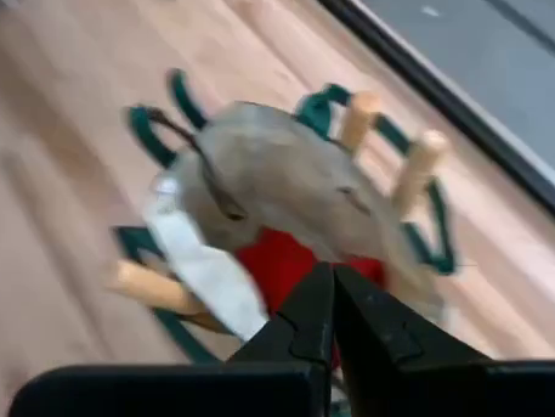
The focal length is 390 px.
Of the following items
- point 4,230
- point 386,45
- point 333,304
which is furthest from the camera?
point 386,45

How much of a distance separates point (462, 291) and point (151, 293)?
27.7 centimetres

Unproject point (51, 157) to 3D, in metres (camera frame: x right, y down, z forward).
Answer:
(-0.230, -0.052, 0.414)

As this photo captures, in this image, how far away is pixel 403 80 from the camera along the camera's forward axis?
1.448 feet

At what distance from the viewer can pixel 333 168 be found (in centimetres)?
25.7

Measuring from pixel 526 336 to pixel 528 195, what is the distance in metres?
0.140

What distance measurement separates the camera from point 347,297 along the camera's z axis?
8.2 centimetres

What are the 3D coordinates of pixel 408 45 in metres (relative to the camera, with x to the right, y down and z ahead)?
(0.154, -0.190, 0.450)

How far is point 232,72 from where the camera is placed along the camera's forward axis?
1.485ft

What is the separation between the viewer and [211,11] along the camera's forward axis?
489mm

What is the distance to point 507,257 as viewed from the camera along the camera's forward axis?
363 mm

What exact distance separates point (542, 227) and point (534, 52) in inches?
62.05

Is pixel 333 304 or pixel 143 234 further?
pixel 143 234

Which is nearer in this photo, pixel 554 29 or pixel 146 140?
pixel 146 140

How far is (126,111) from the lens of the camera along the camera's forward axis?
43.4 centimetres

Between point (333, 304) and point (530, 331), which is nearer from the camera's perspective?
point (333, 304)

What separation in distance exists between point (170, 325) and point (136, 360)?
0.123m

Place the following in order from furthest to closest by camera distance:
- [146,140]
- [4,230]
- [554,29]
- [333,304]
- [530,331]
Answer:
[554,29] → [4,230] → [530,331] → [146,140] → [333,304]

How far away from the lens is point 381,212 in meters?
0.248

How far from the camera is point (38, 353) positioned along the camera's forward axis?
343 mm

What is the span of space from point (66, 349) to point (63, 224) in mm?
116

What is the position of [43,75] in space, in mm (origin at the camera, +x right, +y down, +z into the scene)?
(-262, -148, 454)

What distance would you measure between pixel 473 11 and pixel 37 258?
6.168ft
